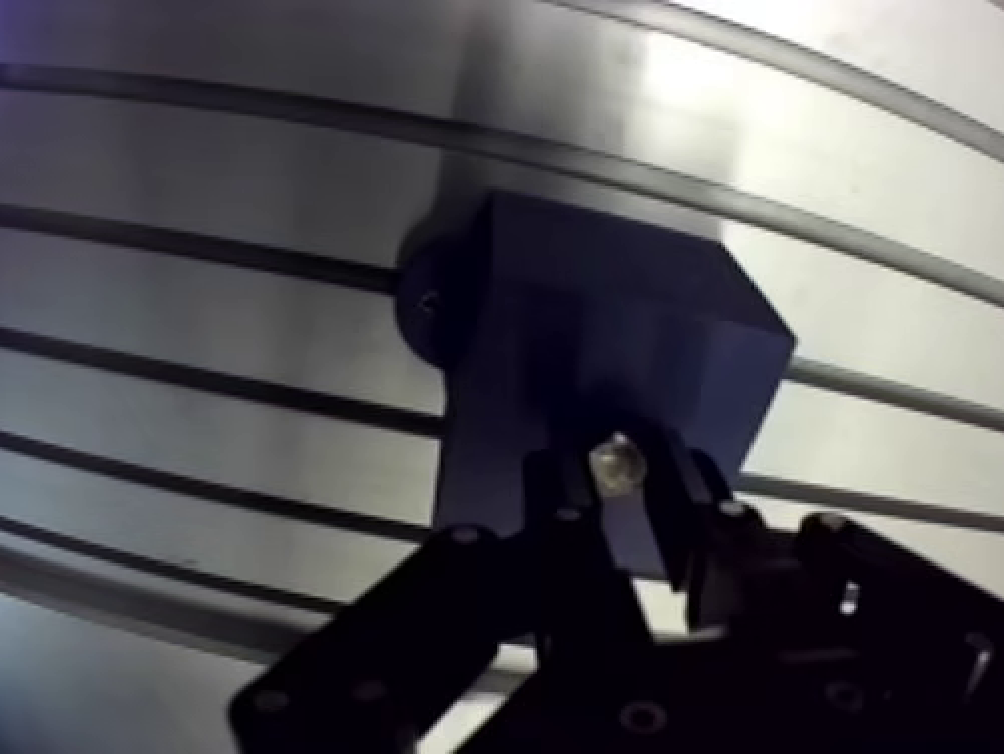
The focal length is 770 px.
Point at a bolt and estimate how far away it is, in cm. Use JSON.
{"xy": [614, 466], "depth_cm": 17.9}
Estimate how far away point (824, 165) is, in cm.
21.8
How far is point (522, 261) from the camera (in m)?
0.18
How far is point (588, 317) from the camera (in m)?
0.17
